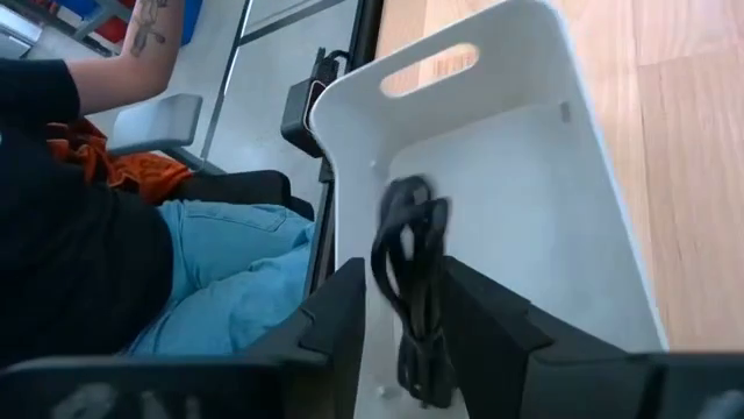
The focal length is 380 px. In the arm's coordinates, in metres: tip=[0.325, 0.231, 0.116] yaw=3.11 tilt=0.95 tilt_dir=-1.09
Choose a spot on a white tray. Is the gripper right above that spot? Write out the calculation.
White tray: at (546, 175)
Where the gripper would land: (424, 281)
Error right in the image: about 0.030 m
Error up in the image: about 0.079 m
Image right, in the arm's axes = (cos(yaw), sin(yaw)) = (cos(3.11), sin(3.11)) = (-1.000, 0.032)
Image up, in the arm's axes = (-sin(yaw), cos(yaw)) = (-0.032, -1.000)
Move = error right * image right + error up * image up = 0.030 * (-1.000, 0.032) + 0.079 * (-0.032, -1.000) = (-0.033, -0.078) m
New position = tip + move = (0.325, 0.231) + (-0.033, -0.078) = (0.292, 0.153) m
Distance to move = sqrt((-0.033)^2 + (-0.078)^2) = 0.085 m
Lined up (within 0.02 m)? 0.085 >= 0.02, so no
